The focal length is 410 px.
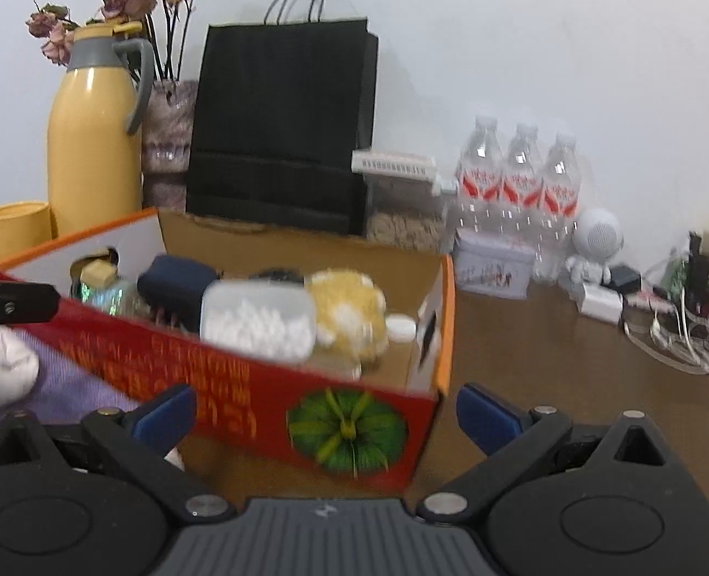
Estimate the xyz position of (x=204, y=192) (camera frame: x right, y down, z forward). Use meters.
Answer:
(-0.221, -0.142, 0.568)

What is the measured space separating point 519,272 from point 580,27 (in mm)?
411

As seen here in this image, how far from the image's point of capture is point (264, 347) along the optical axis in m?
0.220

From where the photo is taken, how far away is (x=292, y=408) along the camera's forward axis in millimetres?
188

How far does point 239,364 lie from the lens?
7.30 inches

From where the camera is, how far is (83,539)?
39 millimetres

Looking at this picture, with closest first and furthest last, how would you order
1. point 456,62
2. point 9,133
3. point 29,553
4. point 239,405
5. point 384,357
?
point 29,553
point 239,405
point 384,357
point 456,62
point 9,133

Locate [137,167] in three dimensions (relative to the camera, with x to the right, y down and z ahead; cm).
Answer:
(-29.4, -16.5, 48.2)

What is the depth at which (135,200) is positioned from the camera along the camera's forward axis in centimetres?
49.6

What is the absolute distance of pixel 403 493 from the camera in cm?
19.6

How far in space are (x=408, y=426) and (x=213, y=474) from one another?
0.107 metres

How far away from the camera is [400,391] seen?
0.173 metres

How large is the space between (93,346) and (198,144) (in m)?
0.427

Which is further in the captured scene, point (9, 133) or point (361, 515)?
point (9, 133)

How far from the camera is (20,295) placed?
13.5 centimetres

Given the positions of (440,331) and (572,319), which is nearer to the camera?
(440,331)

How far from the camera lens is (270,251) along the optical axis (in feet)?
1.361

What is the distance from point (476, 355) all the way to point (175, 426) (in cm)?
29.8

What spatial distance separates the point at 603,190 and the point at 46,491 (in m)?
0.700

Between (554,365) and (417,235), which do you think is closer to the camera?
(554,365)

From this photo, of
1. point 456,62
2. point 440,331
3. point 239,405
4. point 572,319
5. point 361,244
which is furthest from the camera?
point 456,62

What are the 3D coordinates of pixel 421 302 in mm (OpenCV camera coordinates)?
(66, 14, 397)

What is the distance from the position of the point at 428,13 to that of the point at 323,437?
60.3 centimetres
